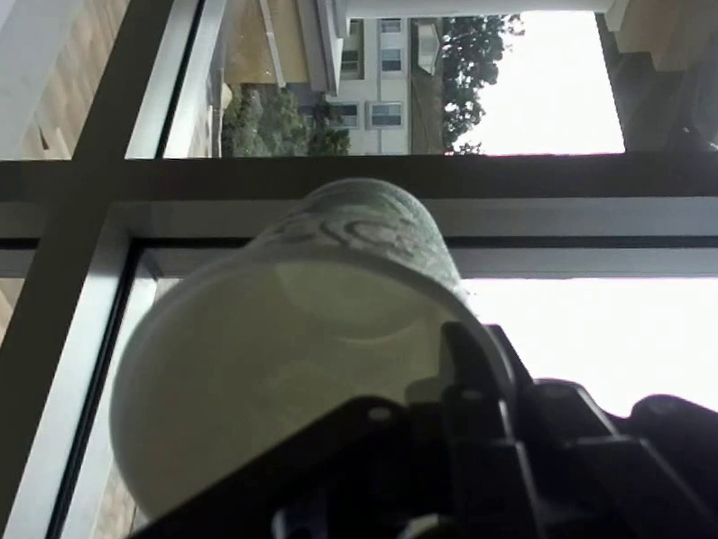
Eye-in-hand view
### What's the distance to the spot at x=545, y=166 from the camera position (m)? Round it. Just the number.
0.48

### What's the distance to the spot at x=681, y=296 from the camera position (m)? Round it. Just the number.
0.52

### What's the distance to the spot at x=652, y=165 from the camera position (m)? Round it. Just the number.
0.47

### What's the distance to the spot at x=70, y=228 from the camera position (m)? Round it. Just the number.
0.47

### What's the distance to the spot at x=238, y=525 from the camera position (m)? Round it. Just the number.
0.09

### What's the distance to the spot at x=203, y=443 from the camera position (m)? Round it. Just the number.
0.18

